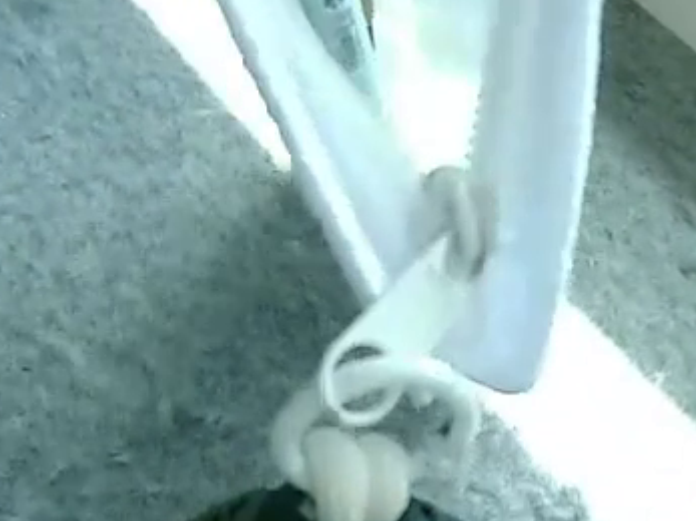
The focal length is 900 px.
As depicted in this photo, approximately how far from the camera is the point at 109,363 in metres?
0.251

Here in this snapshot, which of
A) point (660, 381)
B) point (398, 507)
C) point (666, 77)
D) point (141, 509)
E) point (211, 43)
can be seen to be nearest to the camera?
point (398, 507)

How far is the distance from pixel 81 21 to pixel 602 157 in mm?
212

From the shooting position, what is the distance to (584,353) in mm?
306

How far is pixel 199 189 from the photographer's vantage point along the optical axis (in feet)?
1.000

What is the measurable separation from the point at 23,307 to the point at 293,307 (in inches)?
3.09

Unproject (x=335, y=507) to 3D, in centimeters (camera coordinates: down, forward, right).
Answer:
(3.1, 11.1, -0.2)

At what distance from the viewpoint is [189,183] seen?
1.001ft

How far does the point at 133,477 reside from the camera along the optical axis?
0.231 m

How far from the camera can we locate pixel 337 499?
0.111 metres

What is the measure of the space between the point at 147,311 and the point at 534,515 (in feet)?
0.421

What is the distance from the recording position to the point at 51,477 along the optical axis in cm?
22.5

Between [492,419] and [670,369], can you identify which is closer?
[492,419]

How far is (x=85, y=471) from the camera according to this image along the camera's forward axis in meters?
0.229

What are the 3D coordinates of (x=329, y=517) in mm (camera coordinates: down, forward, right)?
(32, 112, -2)

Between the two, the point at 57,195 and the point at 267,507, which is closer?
the point at 267,507

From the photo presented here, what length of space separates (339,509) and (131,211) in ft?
0.645

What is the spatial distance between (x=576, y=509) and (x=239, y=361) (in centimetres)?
11.0

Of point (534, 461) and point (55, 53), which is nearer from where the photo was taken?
point (534, 461)

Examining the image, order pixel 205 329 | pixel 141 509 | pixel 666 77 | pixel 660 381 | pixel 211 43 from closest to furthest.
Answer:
pixel 141 509 → pixel 205 329 → pixel 660 381 → pixel 211 43 → pixel 666 77

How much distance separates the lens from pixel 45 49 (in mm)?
328

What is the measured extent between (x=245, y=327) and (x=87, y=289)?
1.84 inches

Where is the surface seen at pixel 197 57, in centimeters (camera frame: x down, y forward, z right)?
(-7.5, 34.9, -5.6)
